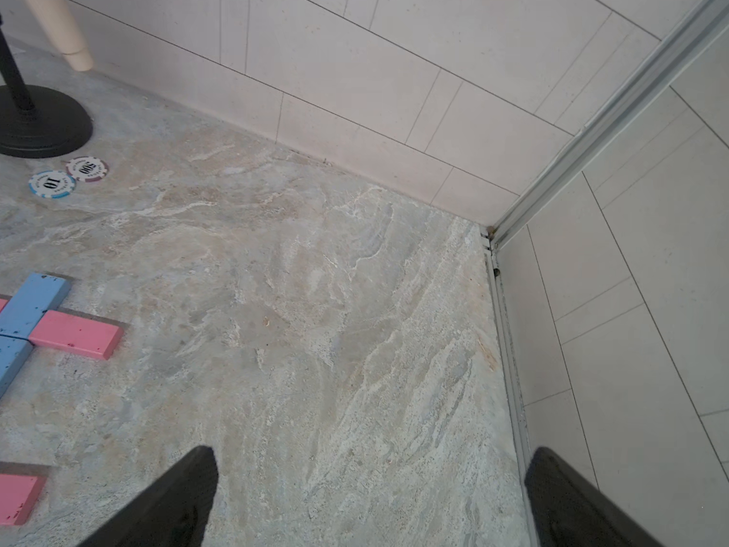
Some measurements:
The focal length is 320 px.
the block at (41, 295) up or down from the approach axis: Down.
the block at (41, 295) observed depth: 30.8 centimetres.
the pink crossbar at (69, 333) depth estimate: 29.9 centimetres.
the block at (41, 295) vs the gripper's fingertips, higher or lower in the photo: Higher.
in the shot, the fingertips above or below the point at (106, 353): Below.
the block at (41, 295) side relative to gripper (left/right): Left.
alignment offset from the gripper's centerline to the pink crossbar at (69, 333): Left 27.8 centimetres, down 9.1 centimetres.
